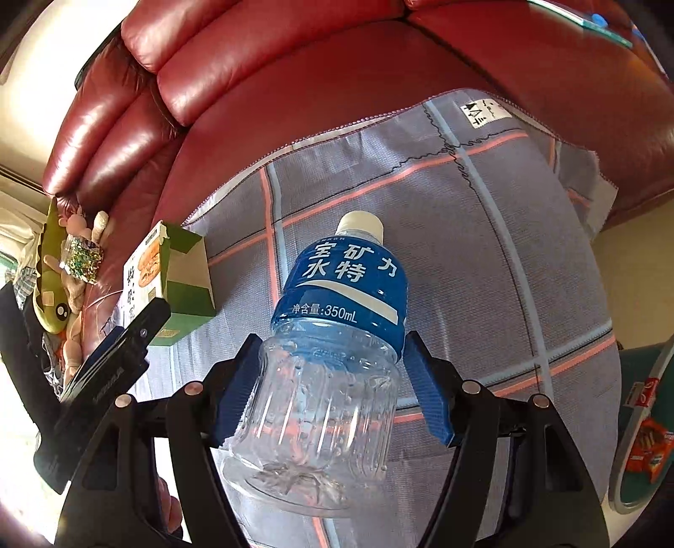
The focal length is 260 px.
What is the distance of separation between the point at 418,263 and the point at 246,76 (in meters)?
0.646

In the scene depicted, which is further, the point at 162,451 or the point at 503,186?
the point at 162,451

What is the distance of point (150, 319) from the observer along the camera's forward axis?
5.47 inches

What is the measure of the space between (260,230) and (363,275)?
0.466 ft

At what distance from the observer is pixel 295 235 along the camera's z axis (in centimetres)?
20.7

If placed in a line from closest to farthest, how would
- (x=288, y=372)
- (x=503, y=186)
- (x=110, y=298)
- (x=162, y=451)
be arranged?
1. (x=288, y=372)
2. (x=503, y=186)
3. (x=162, y=451)
4. (x=110, y=298)

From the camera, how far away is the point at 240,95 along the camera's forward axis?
1.530 feet

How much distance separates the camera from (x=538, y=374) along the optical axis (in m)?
0.108

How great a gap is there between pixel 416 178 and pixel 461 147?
0.046 meters

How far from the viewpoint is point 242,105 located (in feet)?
1.454

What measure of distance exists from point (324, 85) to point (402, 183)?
12.11 inches

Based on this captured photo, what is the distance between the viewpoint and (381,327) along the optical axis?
10.3 cm

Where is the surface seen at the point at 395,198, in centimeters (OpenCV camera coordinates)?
(4.5, -5.2, 17.7)

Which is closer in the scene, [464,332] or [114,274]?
[464,332]

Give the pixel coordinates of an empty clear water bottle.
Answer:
[337,337]

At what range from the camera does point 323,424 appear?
8.2cm

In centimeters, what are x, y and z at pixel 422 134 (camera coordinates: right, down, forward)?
(7.1, -11.0, 17.8)

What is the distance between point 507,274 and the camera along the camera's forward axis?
0.132 metres
